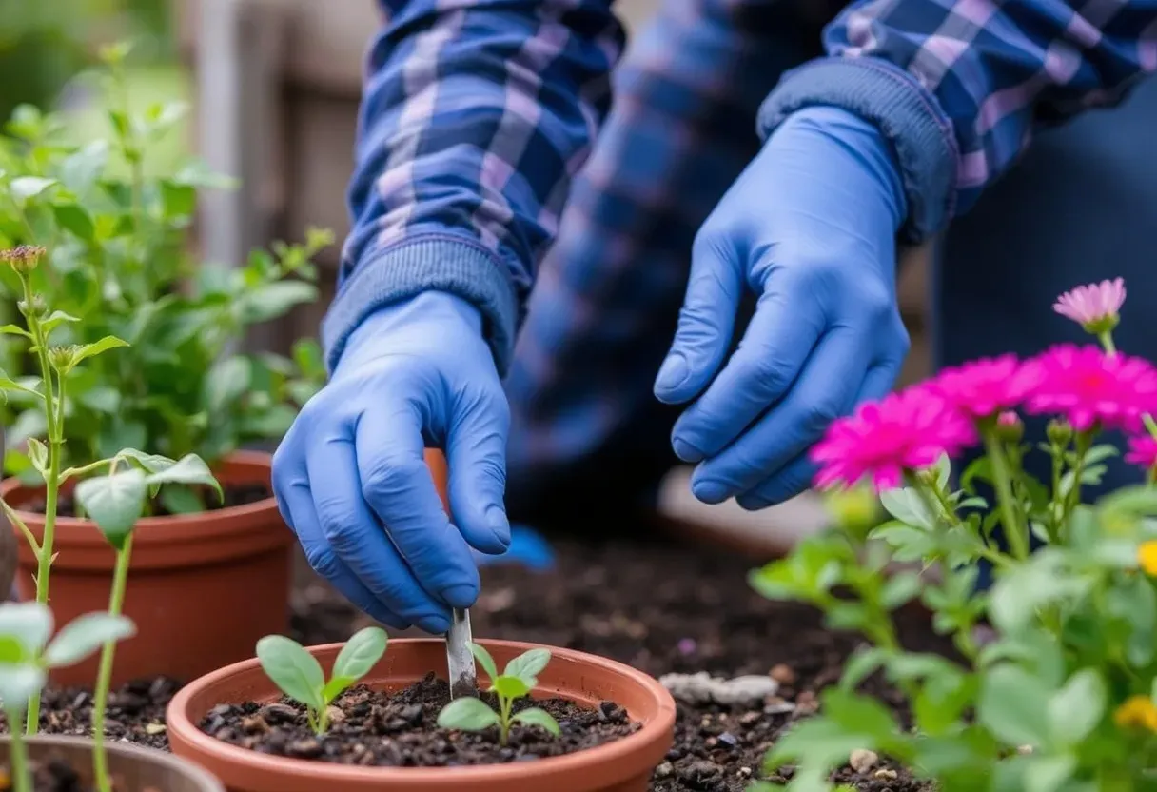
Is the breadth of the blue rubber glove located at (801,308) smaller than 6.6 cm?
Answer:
No.
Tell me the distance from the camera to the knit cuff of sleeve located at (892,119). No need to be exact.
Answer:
97 cm.
